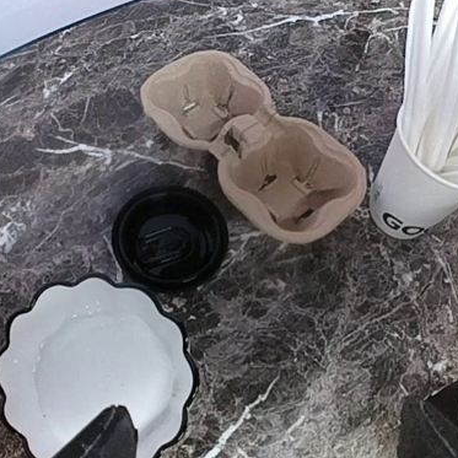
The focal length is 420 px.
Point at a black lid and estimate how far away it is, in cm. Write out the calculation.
Position in the image: (171, 237)
Edge pixels: (112, 238), (227, 238)
Apparent size = 227 − 112 = 115 px
Real size ≈ 8.9 cm
Distance from the camera = focal length × real size ÷ apparent size = 420 × 8.9 ÷ 115 = 32.5 cm
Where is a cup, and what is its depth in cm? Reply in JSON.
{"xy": [410, 198], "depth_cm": 29.5}
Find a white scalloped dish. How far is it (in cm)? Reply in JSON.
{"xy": [97, 345], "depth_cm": 28.1}
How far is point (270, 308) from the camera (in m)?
0.319
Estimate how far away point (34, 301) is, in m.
0.260
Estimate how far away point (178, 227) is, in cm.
33.2
